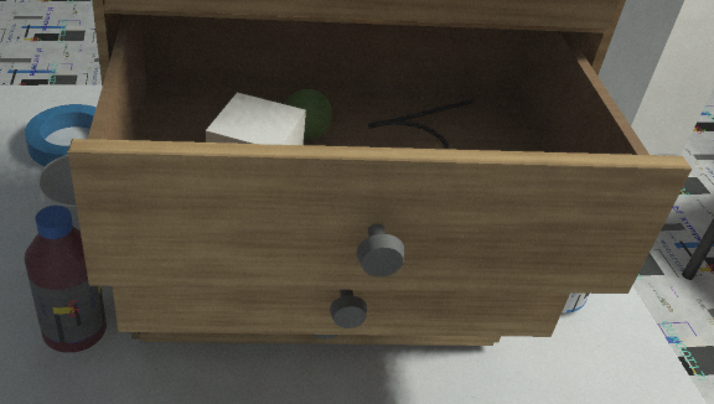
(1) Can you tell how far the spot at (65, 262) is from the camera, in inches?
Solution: 25.4 inches
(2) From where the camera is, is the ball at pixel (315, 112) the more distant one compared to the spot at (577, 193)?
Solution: yes
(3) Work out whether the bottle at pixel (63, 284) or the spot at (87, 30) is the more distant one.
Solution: the spot at (87, 30)
